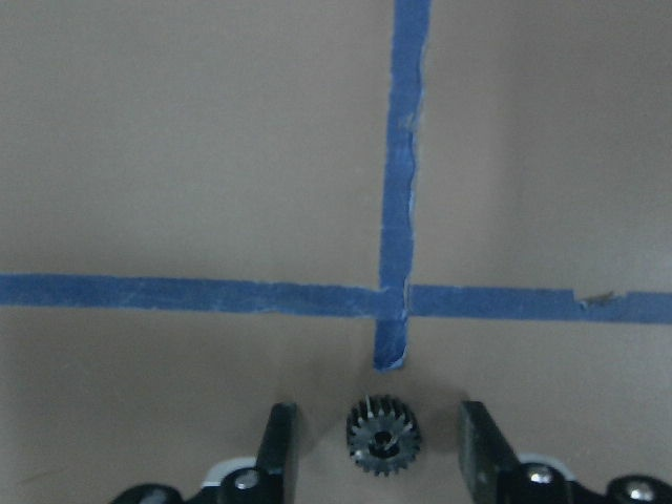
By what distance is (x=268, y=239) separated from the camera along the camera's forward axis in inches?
5.84

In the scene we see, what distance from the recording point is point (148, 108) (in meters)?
0.136

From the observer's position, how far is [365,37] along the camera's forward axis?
133 millimetres

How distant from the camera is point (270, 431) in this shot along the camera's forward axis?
13.7 cm

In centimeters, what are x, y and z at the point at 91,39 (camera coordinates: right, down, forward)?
(-6.8, -5.7, 13.1)

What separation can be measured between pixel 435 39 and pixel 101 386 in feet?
0.482

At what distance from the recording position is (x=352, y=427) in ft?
0.528

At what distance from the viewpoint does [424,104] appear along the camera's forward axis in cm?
13.9

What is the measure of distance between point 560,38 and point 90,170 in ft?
0.449

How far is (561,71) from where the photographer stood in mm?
137

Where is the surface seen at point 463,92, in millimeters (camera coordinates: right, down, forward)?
(33, -45, 138)

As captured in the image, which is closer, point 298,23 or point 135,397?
point 298,23

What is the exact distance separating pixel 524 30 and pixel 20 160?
145 mm

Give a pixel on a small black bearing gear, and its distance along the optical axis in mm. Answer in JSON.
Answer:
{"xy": [383, 433], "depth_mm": 162}

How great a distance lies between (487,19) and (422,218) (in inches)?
2.26

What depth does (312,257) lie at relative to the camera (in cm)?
15.0

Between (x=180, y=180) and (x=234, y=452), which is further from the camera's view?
(x=234, y=452)
